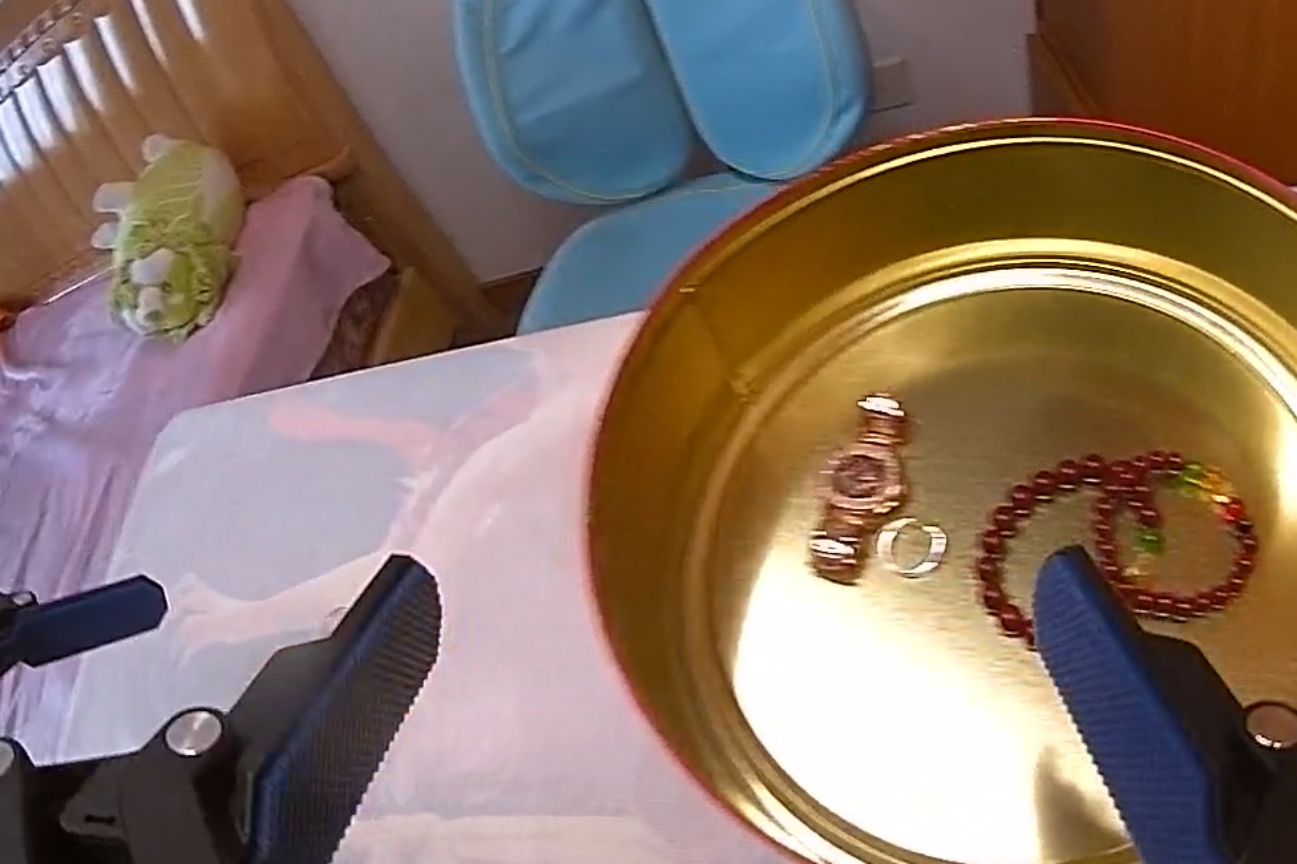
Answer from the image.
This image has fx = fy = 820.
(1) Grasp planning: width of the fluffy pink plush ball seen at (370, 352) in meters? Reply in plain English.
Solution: This image doesn't seem to have a fluffy pink plush ball in it.
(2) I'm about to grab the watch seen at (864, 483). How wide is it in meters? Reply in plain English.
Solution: Maybe 0.031 m.
